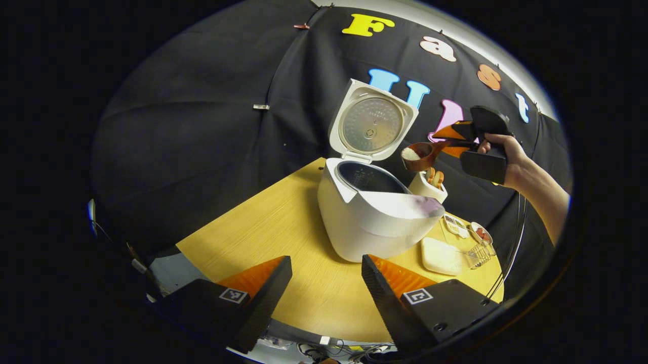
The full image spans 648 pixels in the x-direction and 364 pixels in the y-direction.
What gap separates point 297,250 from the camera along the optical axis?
324 millimetres

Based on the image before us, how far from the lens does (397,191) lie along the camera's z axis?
434mm

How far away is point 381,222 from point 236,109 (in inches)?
31.52

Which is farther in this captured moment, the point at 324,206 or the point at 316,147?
the point at 316,147

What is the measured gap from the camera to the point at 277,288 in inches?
3.98

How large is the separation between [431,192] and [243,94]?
945mm

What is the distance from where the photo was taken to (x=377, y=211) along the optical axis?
0.754 feet

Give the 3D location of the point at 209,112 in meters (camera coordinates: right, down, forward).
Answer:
(-0.496, -0.358, 0.489)

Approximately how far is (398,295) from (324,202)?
0.334 meters

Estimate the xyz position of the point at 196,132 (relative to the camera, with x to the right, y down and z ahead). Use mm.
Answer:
(-543, -257, 489)

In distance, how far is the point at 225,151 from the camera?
0.691 m

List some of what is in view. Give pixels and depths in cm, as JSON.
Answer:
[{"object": "open rice cooker", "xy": [371, 212], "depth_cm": 23.4}]

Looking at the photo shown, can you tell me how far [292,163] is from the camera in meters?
0.935

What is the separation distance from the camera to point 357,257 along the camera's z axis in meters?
0.293

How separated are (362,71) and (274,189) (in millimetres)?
785

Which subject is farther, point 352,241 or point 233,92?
point 233,92

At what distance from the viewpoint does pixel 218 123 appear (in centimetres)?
56.4

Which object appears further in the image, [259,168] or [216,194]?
[259,168]
